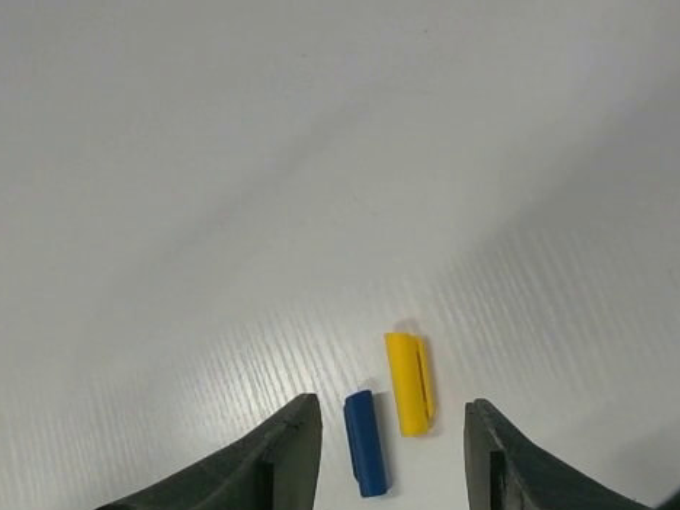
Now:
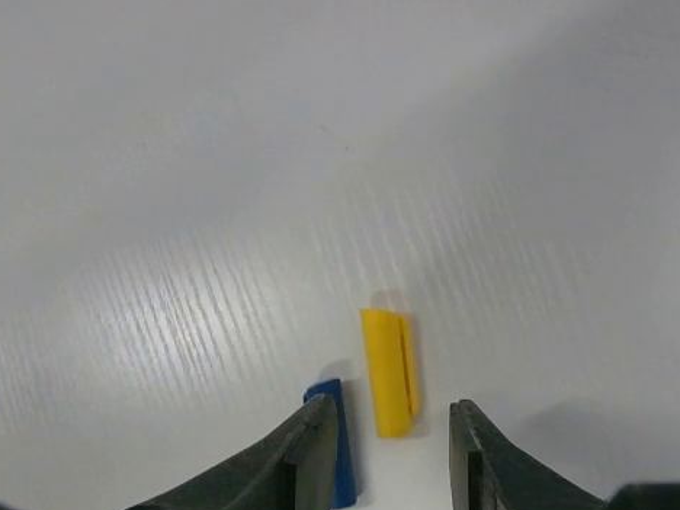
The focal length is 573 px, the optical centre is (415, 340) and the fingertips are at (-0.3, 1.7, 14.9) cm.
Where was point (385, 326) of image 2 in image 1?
[404, 346]
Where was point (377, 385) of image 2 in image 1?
[399, 394]
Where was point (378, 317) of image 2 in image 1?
[399, 339]
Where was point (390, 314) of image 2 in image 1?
[408, 336]
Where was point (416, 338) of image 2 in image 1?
[430, 354]
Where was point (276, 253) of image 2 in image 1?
[321, 297]
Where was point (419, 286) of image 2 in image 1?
[431, 313]
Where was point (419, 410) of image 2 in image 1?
[434, 413]
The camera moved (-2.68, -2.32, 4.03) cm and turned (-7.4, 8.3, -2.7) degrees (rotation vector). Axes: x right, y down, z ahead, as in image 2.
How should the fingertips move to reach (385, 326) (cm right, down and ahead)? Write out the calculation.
In image 1: (404, 346)
Lens distortion: small
Without the rotation = (404, 346) rotated by (7.4, -8.3, 2.7) degrees = (321, 269)
Parallax in x = 321 - 385 = -64 px
Pixels from centre = 321 - 415 = -94 px
Depth = (focal length * move right - pixels from centre * move ahead) / parallax = (573 * (-2.68) - (-94) * 4.03) / (-64) = (-1535.64 - (-378.82)) / (-64) = -1156.82 / (-64) = 18.1 cm
Right of the camera = (x - centre x) * depth / focal length = (385 - 415) * 18.1 / 573 = -0.9 cm
Down from the camera = (y - centre y) * depth / focal length = (326 - 340) * 18.1 / 573 = -0.4 cm
From the fingertips = (right, down, depth) - fingertips = (-0.9, -0.4, 18.1) - (-0.3, 1.7, 14.9) = (-0.6, -2.1, 3.2) cm
If I closed now, would that point be between the fingertips? no
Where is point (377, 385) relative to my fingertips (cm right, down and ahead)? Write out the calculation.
In image 1: (399, 394)
Lens distortion: small
Without the rotation = (399, 394) rotated by (7.4, -8.3, 2.7) degrees = (314, 317)
Parallax in y = 317 - 385 = -68 px
Pixels from centre = 317 - 340 = -23 px
Depth = (focal length * move down - pixels from centre * move ahead) / parallax = (573 * (-2.32) - (-23) * 4.03) / (-68) = (-1329.36 - (-92.69)) / (-68) = -1236.67 / (-68) = 18.2 cm
Right of the camera = (x - centre x) * depth / focal length = (377 - 415) * 18.2 / 573 = -1.2 cm
Down from the camera = (y - centre y) * depth / focal length = (385 - 340) * 18.2 / 573 = 1.4 cm
From the fingertips = (right, down, depth) - fingertips = (-1.2, 1.4, 18.2) - (-0.3, 1.7, 14.9) = (-0.9, -0.3, 3.3) cm
If I closed now, would that point be between the fingertips? no
